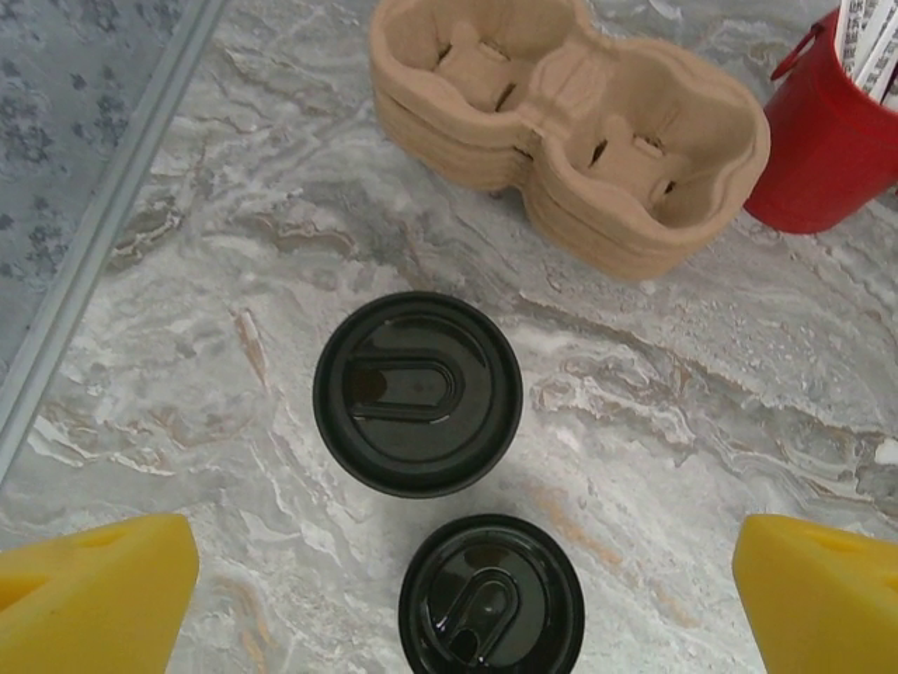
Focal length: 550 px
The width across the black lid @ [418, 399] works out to 8.7 centimeters.
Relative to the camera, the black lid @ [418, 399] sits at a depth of 22.5 centimeters.
